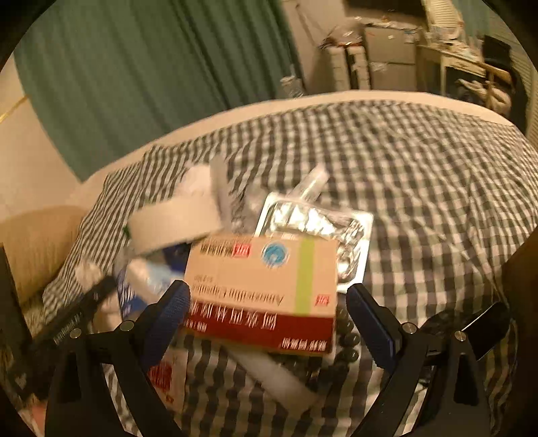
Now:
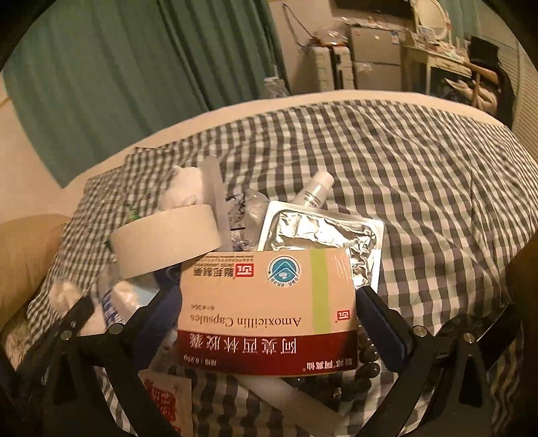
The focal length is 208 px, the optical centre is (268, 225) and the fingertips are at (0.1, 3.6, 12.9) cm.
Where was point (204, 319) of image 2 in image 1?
[202, 290]
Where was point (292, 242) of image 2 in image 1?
[284, 231]
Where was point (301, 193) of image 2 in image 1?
[297, 187]
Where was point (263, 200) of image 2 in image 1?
[262, 193]
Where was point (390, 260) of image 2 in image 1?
[377, 251]
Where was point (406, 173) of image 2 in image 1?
[402, 170]
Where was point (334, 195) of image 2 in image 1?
[328, 190]
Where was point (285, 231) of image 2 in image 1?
[278, 220]
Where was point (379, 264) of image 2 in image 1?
[366, 254]
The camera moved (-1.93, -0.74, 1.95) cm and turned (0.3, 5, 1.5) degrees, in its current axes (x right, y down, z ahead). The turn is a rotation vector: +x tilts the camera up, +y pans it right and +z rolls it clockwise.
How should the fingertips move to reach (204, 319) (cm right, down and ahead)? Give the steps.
Same point in image 1: (202, 290)
Lens distortion: too large to triangulate
Depth by eye ≈ 10.4 cm
Right of the camera ≈ -3.6 cm
Down from the camera ≈ 5.3 cm
Offset = (right, down, depth) - fingertips = (-3.6, 5.3, 10.4) - (0.1, 3.6, 12.9) = (-3.7, 1.7, -2.5) cm
Would the fingertips close on that exact spot? maybe
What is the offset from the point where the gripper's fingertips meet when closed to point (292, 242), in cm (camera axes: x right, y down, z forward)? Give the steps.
Same point in image 1: (284, 231)
Lens distortion: small
Without the rotation = (284, 231) rotated by (-0.3, -5, -1.5) degrees = (266, 232)
Parallax in x = 266 - 292 = -26 px
Pixels from centre = 266 - 268 = -2 px
Depth = (focal length * move right - pixels from centre * move ahead) / parallax = (208 * (-1.93) - (-2) * 1.95) / (-26) = (-401.44 - (-3.9)) / (-26) = -397.54 / (-26) = 15.3 cm
Right of the camera = (x - centre x) * depth / focal length = (292 - 268) * 15.3 / 208 = 1.8 cm
Down from the camera = (y - centre y) * depth / focal length = (242 - 225) * 15.3 / 208 = 1.3 cm
Offset = (right, down, depth) - fingertips = (1.8, 1.3, 15.3) - (0.1, 3.6, 12.9) = (1.7, -2.3, 2.4) cm
Would the fingertips close on that exact spot? no
